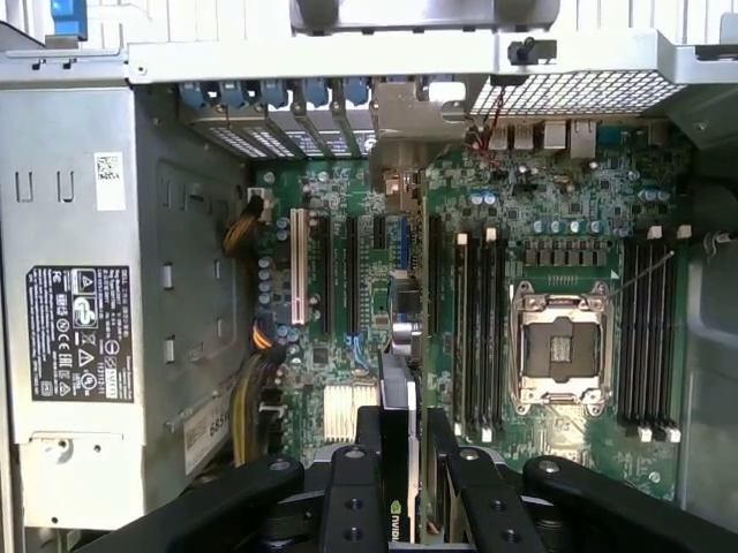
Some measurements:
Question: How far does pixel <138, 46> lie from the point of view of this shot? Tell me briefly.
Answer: 0.19 m, roughly.

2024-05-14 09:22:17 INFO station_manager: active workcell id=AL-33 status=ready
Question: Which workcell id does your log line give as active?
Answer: The log line gives the active workcell id as AL-33.

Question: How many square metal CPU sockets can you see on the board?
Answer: Just one.

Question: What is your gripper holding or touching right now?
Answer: Your gripper is holding a graphics card with an nvidia logo on its edge.

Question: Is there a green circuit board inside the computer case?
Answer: Yes, there is.

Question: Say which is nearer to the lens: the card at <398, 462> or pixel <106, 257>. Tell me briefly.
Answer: Going with the card at <398, 462>.

